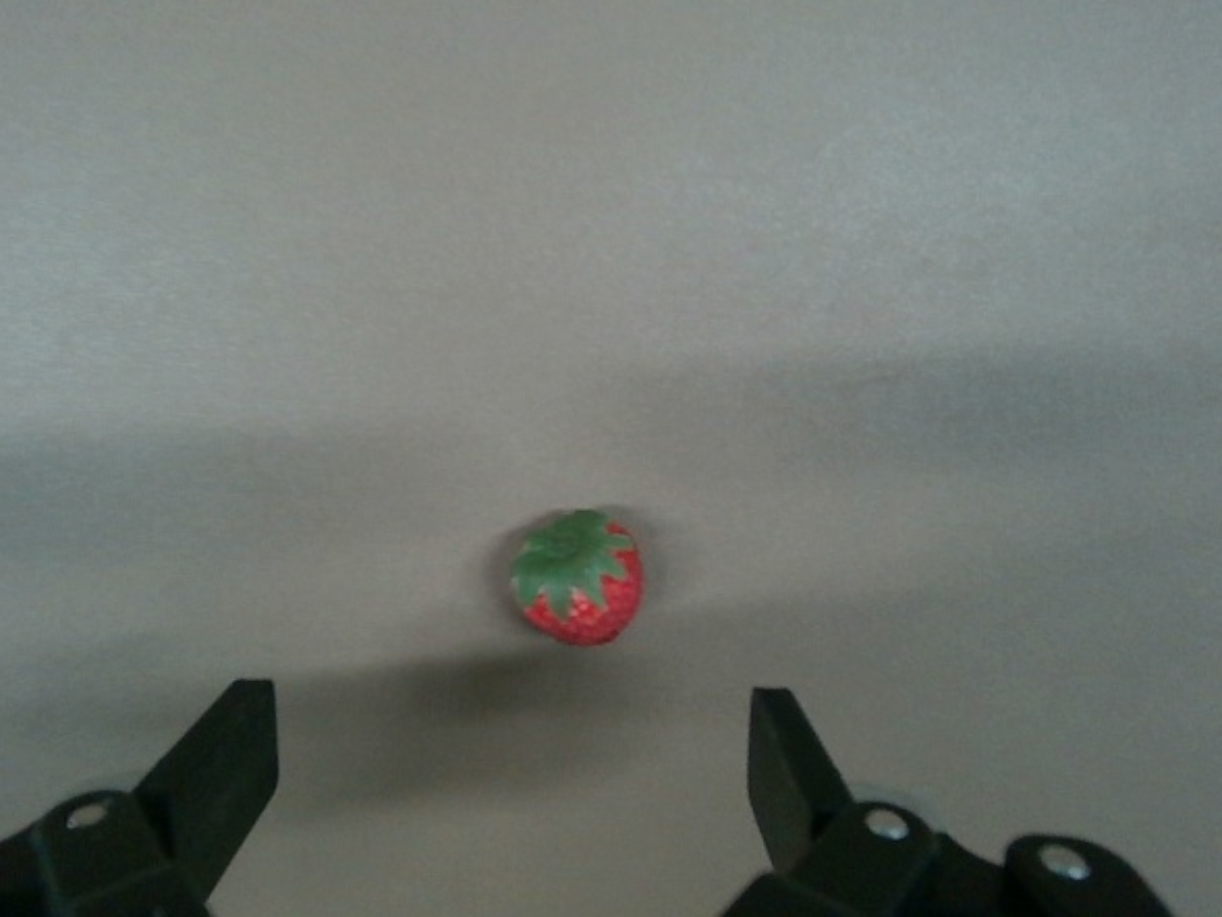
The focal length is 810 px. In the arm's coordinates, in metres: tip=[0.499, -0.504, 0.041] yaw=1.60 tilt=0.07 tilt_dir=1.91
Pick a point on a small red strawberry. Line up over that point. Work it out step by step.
Small red strawberry: pixel (579, 565)
Where the gripper would land: (513, 654)
Error right in the image ≈ 0.016 m
Error up in the image ≈ 0.028 m
Image right, in the arm's axes = (cos(yaw), sin(yaw)) = (cos(1.60), sin(1.60)) = (-0.029, 1.000)
Image up, in the arm's axes = (-sin(yaw), cos(yaw)) = (-1.000, -0.029)
Move = error right * image right + error up * image up = 0.016 * (-0.029, 1.000) + 0.028 * (-1.000, -0.029) = (-0.028, 0.015) m
Goal = tip + move = (0.499, -0.504) + (-0.028, 0.015) = (0.471, -0.489) m
Distance to move = sqrt((-0.028)^2 + 0.015^2) = 0.032 m
Lined up before the move (within 0.02 m)? 0.032 >= 0.02, so no
